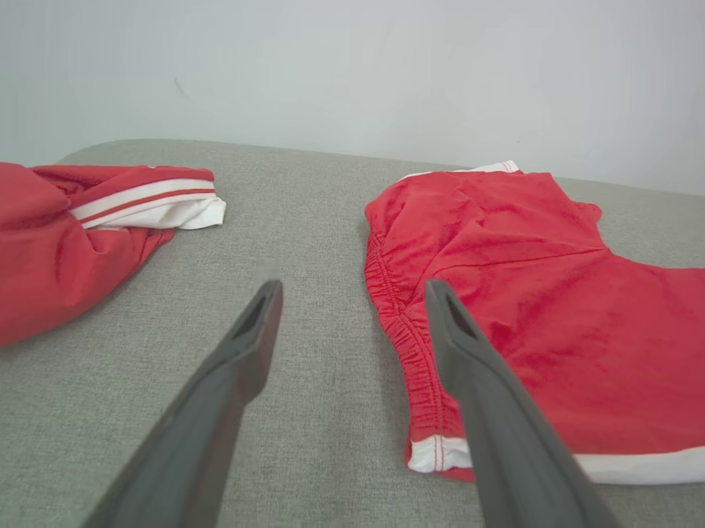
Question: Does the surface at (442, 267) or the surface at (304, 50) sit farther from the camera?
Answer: The surface at (304, 50)

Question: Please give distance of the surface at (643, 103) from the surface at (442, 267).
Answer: ~59.5 cm

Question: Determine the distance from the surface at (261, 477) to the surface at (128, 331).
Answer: ~11.6 cm

